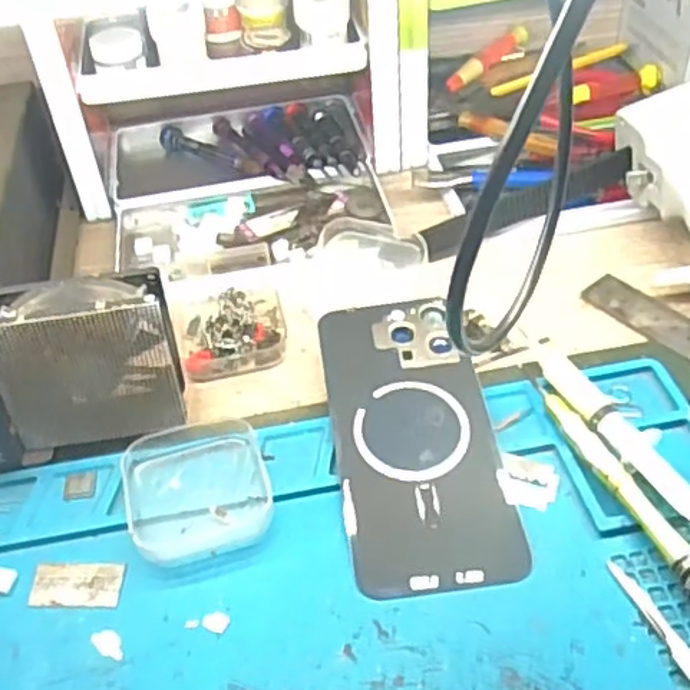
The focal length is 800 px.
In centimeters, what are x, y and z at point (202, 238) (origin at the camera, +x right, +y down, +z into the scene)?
(-9.2, -6.8, 50.6)

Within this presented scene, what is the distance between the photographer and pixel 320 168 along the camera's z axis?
53.3cm

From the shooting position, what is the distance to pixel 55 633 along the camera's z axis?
1.074ft

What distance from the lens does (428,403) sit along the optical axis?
0.39 metres

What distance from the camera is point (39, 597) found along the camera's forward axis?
13.31 inches

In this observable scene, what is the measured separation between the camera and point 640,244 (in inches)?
19.40

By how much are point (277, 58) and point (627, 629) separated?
1.236 ft

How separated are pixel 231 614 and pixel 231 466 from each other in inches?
2.81

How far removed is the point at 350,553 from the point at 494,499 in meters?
0.07

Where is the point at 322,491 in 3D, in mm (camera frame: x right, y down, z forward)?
(-11, 66, 366)

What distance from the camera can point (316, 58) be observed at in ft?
1.64

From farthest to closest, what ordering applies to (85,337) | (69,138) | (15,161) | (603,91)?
(603,91)
(69,138)
(15,161)
(85,337)

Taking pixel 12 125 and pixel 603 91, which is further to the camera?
pixel 603 91

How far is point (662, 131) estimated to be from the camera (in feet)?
1.48

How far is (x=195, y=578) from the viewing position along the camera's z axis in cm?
34.1

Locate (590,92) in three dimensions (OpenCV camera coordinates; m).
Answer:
(0.174, -0.180, 0.566)

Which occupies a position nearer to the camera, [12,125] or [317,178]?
[12,125]

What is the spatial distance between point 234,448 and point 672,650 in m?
0.20

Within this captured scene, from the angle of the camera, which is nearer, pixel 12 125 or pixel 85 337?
pixel 85 337

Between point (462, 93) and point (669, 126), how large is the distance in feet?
0.55

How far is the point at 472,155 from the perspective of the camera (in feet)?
1.79

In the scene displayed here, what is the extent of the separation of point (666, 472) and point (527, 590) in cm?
8.1

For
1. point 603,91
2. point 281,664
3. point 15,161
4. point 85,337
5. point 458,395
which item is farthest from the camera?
point 603,91
